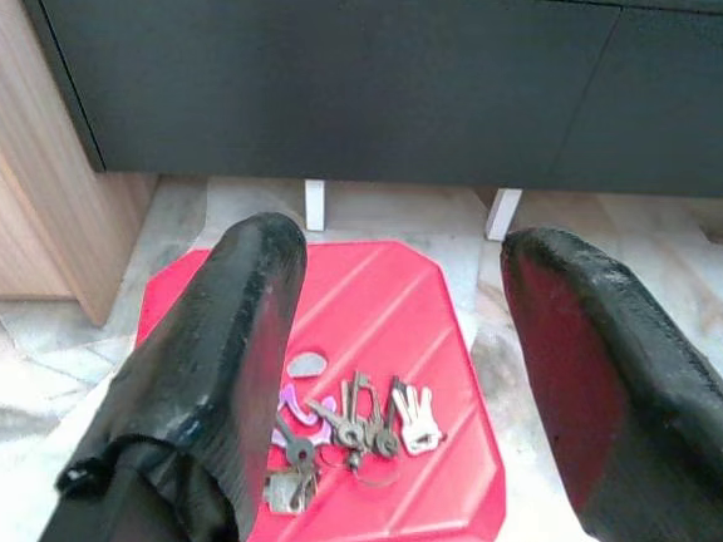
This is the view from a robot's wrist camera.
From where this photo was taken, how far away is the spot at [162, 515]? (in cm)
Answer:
6.3 cm
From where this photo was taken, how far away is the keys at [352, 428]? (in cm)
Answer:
35.1 cm
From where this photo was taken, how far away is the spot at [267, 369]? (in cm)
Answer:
7.3 cm
